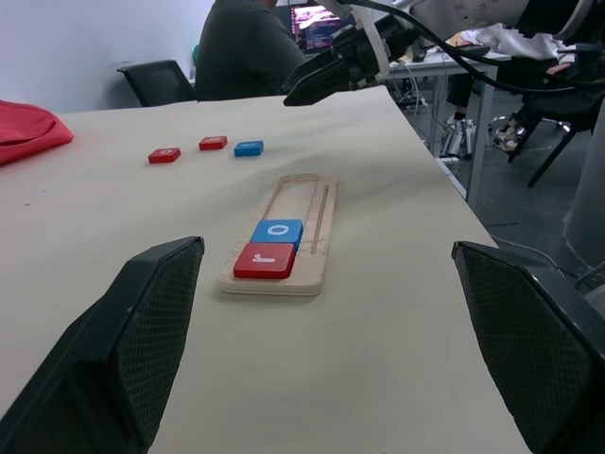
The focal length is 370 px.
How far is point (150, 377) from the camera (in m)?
0.067
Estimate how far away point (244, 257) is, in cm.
20.5
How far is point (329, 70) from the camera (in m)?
0.338
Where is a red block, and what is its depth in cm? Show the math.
Position in the image: (263, 260)
Opposite edges: (236, 261), (293, 261)
Apparent size = 293 - 236 = 57 px
True size ≈ 3.1 cm
Depth = focal length × true size / apparent size = 370 × 3.1 / 57 = 20.1 cm
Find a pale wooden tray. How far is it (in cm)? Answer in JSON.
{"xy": [305, 198], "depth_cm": 28.5}
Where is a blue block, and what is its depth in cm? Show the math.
Position in the image: (271, 231)
Opposite edges: (256, 227), (301, 235)
Apparent size = √((301 - 256)² + (235 - 227)²) = 46 px
True size ≈ 2.9 cm
Depth = focal length × true size / apparent size = 370 × 2.9 / 46 = 23.3 cm
